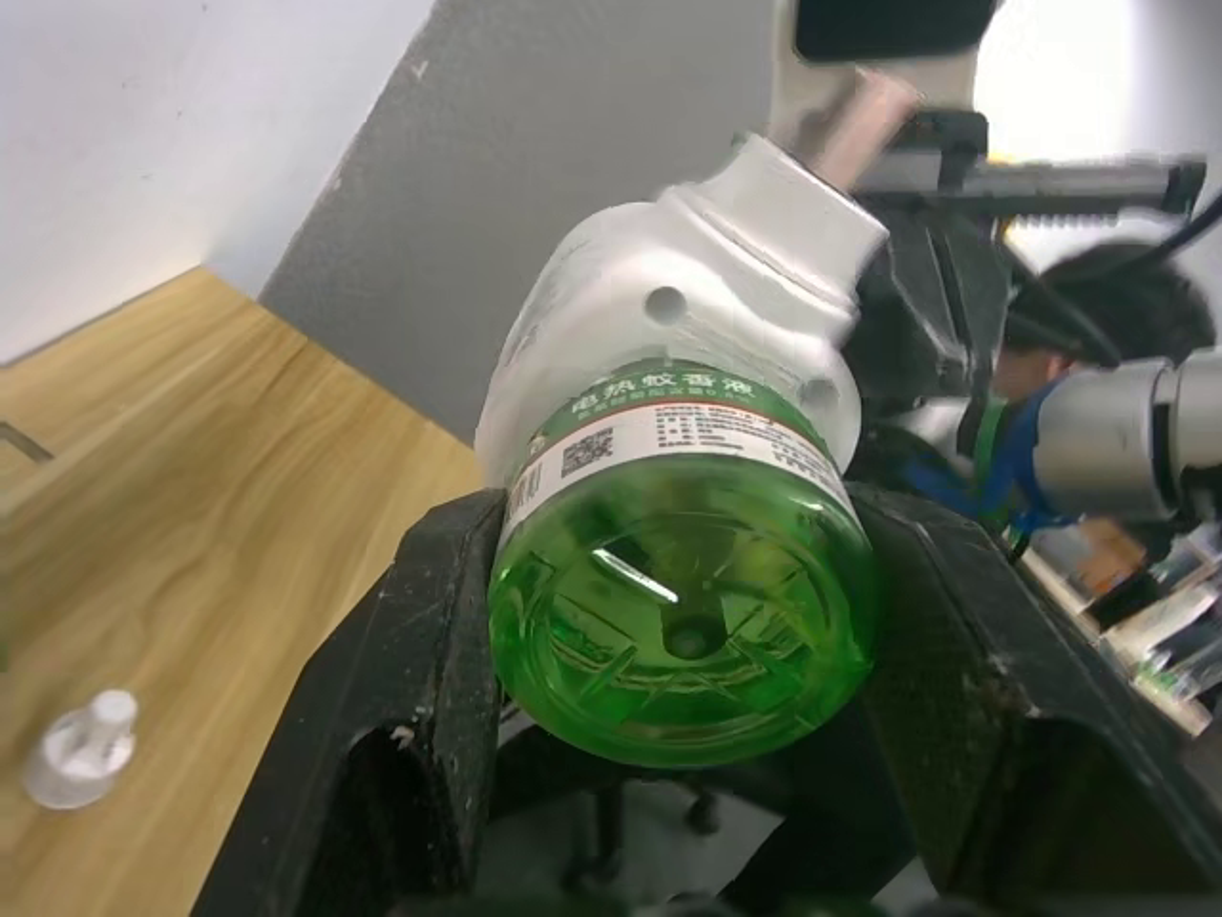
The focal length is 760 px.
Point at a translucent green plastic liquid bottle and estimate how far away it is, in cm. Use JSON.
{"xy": [680, 597], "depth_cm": 8.0}
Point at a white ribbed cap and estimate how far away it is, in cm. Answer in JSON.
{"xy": [86, 746], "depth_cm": 24.4}
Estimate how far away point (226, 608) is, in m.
0.343
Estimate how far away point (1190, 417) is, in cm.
25.7
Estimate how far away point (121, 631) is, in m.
0.303
